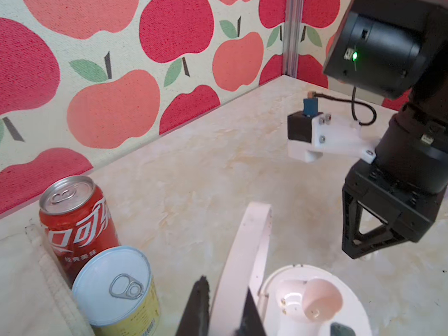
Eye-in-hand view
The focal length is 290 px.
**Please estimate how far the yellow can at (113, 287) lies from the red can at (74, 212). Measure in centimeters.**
7.8 centimeters

